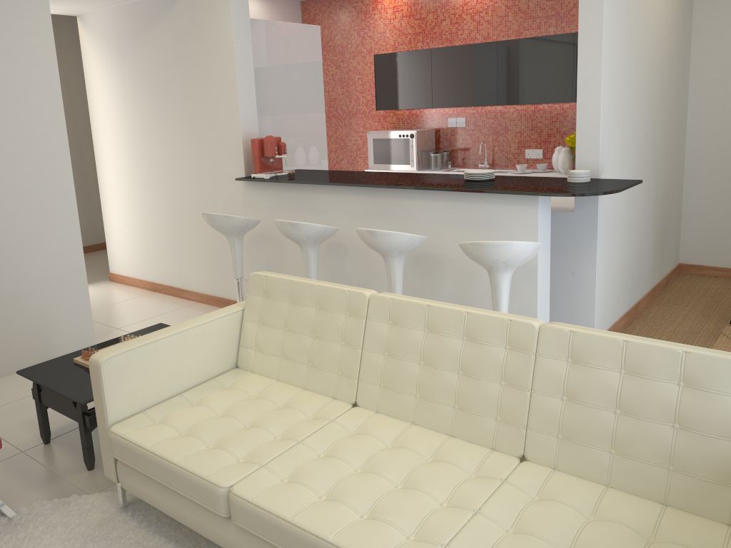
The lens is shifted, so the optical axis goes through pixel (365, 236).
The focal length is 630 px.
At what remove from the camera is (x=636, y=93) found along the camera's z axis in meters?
4.57

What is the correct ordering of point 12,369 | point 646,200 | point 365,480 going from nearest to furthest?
point 365,480 → point 12,369 → point 646,200

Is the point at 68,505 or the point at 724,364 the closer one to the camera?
the point at 724,364

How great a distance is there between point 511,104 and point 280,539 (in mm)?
5442

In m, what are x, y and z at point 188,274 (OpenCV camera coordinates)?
(-1.68, 0.36, 5.99)

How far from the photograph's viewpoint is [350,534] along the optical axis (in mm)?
1946

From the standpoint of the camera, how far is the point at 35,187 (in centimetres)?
446

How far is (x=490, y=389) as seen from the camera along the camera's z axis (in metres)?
2.40

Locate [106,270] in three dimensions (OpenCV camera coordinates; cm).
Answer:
(-304, 39, 742)

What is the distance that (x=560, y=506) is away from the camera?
79.9 inches

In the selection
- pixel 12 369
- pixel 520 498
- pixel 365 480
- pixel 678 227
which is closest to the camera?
pixel 520 498

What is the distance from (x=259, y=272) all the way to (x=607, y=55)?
8.46 feet

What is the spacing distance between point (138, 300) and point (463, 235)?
11.6ft

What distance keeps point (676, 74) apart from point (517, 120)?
1819mm

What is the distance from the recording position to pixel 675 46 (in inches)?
211

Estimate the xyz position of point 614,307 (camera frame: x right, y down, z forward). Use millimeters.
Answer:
(1825, 521, 4622)

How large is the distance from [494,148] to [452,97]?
767 mm

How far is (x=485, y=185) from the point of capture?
398 cm

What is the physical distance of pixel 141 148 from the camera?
609 centimetres

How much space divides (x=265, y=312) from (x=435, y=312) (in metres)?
0.99

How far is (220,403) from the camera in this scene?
9.40 ft
